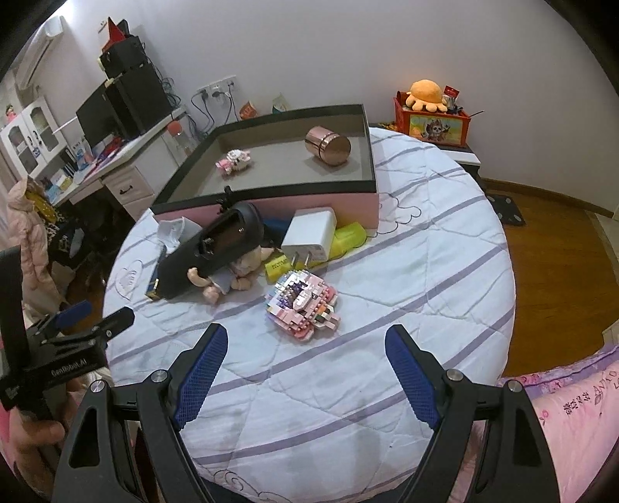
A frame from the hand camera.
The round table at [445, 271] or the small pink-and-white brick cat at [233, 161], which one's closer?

the round table

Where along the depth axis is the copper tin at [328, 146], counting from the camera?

roughly 282mm

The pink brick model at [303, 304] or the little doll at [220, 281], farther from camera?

the little doll

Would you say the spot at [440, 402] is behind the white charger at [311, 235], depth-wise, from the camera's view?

no

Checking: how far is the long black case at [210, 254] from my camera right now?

roughly 201mm

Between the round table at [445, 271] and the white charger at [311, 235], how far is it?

roughly 127mm

